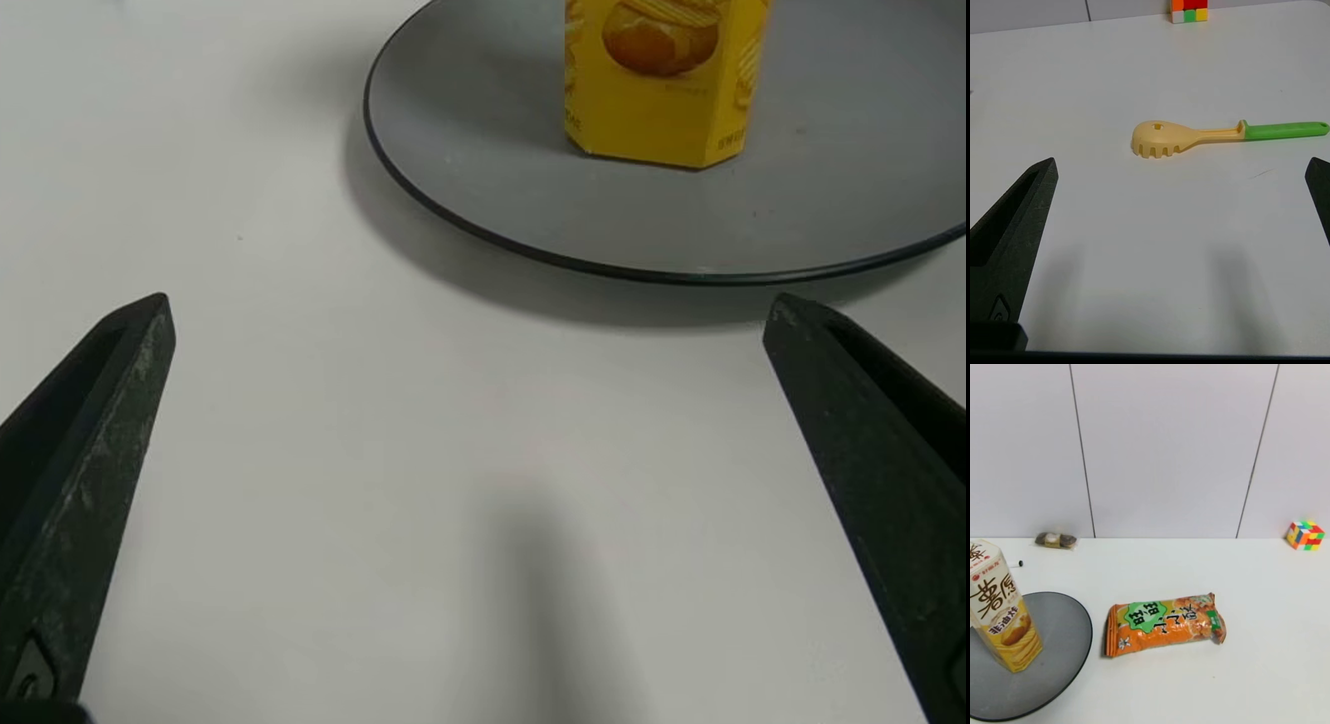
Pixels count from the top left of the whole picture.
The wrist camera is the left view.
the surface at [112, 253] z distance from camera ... 28 cm
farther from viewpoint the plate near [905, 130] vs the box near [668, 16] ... The plate
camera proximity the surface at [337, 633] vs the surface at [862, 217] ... The surface at [337, 633]
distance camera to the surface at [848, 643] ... 18 cm
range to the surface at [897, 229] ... 24 cm
